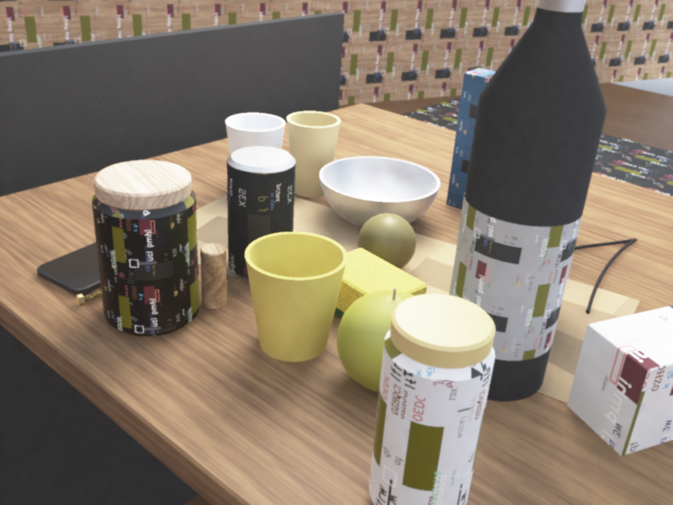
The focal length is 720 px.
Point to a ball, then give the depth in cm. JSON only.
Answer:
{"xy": [389, 239], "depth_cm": 71.9}

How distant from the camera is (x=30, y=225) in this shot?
2.650 feet

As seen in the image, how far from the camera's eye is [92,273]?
703mm

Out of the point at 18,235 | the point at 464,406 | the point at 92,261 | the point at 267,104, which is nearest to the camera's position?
the point at 464,406

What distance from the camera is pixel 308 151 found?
888 mm

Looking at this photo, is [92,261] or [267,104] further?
[267,104]

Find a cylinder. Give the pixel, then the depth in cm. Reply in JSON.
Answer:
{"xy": [214, 275], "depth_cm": 65.6}

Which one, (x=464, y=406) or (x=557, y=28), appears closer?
(x=464, y=406)

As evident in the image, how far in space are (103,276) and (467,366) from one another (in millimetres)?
346

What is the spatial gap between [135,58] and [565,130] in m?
0.72

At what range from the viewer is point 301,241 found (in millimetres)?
632

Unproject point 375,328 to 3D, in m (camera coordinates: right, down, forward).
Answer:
(0.029, 0.057, 0.539)

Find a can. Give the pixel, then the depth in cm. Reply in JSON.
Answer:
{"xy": [257, 199], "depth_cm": 67.9}

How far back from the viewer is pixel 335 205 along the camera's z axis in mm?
823

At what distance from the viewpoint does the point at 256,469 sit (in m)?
0.50

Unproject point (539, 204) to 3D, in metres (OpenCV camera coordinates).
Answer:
(0.140, -0.033, 0.498)

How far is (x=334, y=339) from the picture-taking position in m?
0.64

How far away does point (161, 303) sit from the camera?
2.004 ft

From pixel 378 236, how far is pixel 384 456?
1.027 ft

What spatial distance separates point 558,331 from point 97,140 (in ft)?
2.25
